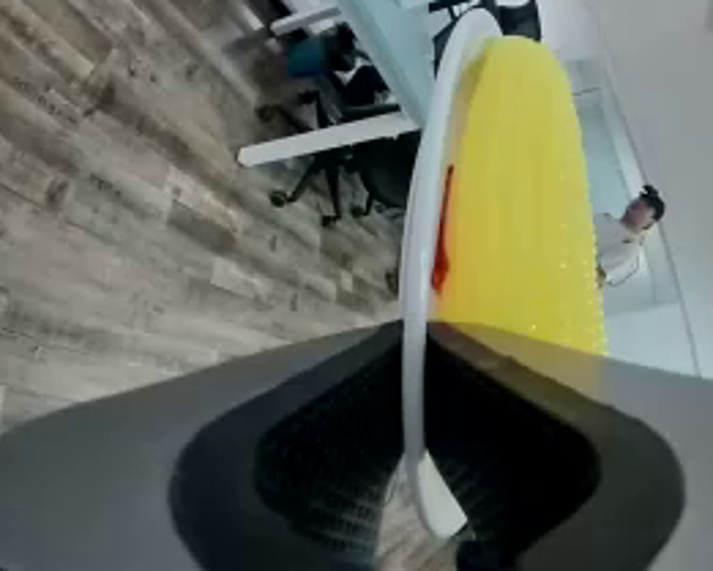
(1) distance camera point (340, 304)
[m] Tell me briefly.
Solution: Seen from the camera, point (340, 304) lies at a depth of 2.12 meters.
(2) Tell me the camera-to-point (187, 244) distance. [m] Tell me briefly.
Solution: Point (187, 244) appears at a camera distance of 1.28 meters.
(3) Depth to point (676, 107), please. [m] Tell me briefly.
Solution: The z-distance from the camera to point (676, 107) is 3.65 meters.
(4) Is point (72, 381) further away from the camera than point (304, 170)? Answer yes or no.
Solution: no
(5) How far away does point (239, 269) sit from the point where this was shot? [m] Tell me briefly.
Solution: Point (239, 269) lies at roughly 1.49 meters from the camera.
